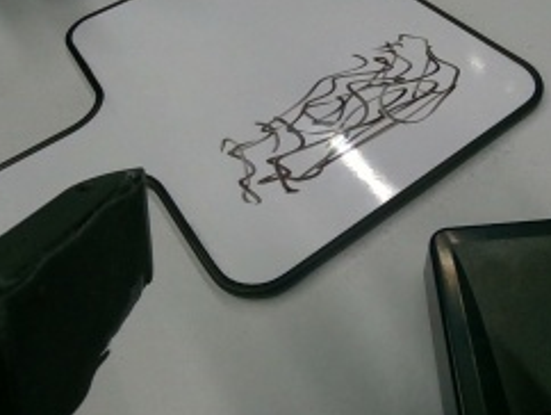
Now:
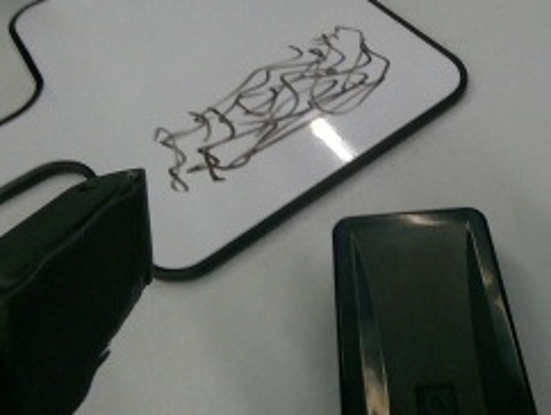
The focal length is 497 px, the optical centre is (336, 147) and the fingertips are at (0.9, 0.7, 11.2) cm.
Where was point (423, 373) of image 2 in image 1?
[547, 393]
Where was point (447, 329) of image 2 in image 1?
out of view
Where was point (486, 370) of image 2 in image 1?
out of view
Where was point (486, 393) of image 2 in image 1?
out of view
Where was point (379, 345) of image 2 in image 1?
[494, 362]
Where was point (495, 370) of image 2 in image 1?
out of view
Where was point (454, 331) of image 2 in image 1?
out of view
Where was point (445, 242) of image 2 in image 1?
out of view
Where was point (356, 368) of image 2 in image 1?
[472, 386]
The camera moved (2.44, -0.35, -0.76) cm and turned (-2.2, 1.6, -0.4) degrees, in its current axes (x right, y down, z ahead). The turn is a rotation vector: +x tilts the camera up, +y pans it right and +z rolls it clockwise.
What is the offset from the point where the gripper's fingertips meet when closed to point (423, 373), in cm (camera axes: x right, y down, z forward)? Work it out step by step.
In image 1: (547, 393)
Lens distortion: small
Without the rotation = (547, 393) rotated by (2.2, -1.6, 0.4) degrees = (526, 368)
Shift in x = 526 − 423 = 103 px
Pixels from centre = 526 − 336 = 190 px
Depth = (focal length × move right − pixels from centre × move ahead) ÷ shift = (497 × 2.44 − 190 × (-0.76)) ÷ 103 = (1212.68 − (-144.4)) ÷ 103 = 1357.08 ÷ 103 = 13.2 cm
Right of the camera = (x − centre x) × depth ÷ focal length = (423 − 336) × 13.2 ÷ 497 = 2.3 cm
Down from the camera = (y − centre y) × depth ÷ focal length = (373 − 147) × 13.2 ÷ 497 = 6.0 cm
Offset = (right, down, depth) − fingertips = (2.3, 6.0, 13.2) − (0.9, 0.7, 11.2) = (1.4, 5.3, 2.0) cm
Between the fingers? no
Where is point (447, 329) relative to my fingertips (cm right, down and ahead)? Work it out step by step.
In image 1: out of view, so can't triangulate
Estimated depth ≈ 13.6 cm
Right of the camera = (x − centre x) × depth ÷ focal length = (447 − 336) × 13.6 ÷ 497 = 3.0 cm
Down from the camera = (y − centre y) × depth ÷ focal length = (329 − 147) × 13.6 ÷ 497 = 5.0 cm
Offset = (right, down, depth) − fingertips = (3.0, 5.0, 13.6) − (0.9, 0.7, 11.2) = (2.1, 4.3, 2.4) cm
Between the fingers? no
